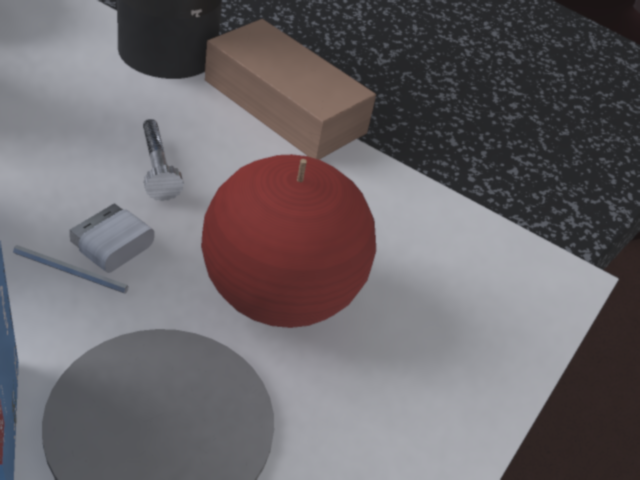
The distance between the lens and the bolt at x=161, y=174 is 42.3 cm.
From where the picture was taken, the point at x=381, y=457 is about 35.0 cm away.
The depth of the plug at x=112, y=237 is 39.6 cm.
From the lens, the point at x=20, y=91 is about 48.0 cm away.
The point at x=228, y=350 appears at a camera distance of 37.1 cm.
The estimated distance from the bolt at x=161, y=174 to the block at x=289, y=88 is 9.3 cm.
Measured from the camera, the block at x=289, y=88 is 47.2 cm away.
